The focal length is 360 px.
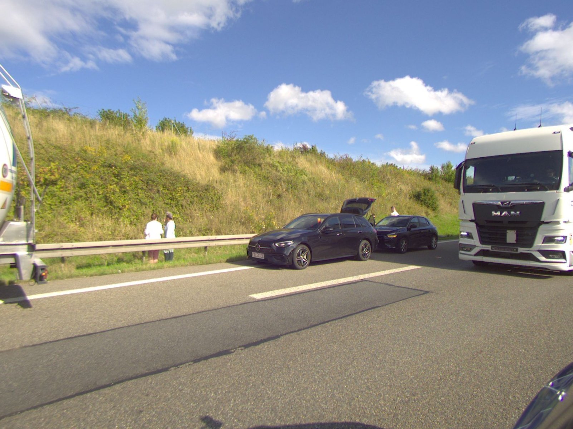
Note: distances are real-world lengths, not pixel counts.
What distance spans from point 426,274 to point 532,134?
172 inches

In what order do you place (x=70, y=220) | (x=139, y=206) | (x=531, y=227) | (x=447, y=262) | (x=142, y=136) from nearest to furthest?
1. (x=531, y=227)
2. (x=447, y=262)
3. (x=70, y=220)
4. (x=139, y=206)
5. (x=142, y=136)

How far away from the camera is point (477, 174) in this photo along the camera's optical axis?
10.8 m

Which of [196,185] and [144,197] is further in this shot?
[196,185]

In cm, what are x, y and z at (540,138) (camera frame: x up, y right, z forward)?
(181, 626, 904)

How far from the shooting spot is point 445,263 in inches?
421

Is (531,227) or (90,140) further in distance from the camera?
(90,140)

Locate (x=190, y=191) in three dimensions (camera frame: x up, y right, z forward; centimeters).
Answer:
(100, -436, 1587)

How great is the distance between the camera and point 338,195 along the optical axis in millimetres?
26077

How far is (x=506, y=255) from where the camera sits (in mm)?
9575

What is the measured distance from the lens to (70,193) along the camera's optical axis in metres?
12.6

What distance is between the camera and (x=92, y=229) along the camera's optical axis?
1194 centimetres

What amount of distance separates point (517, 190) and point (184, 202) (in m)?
11.7

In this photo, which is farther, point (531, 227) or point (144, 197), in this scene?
point (144, 197)

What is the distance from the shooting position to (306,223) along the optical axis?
38.3 feet

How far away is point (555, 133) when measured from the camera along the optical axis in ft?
29.2

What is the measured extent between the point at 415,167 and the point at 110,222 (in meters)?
44.7

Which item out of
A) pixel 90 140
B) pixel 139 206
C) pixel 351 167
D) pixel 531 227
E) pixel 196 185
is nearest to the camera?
pixel 531 227

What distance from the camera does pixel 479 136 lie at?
10.3 meters

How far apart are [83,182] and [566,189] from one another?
1491 cm

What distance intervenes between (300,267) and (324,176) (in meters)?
20.7

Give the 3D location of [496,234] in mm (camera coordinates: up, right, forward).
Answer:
(-501, 5389, 9428)

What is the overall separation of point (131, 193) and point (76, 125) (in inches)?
294
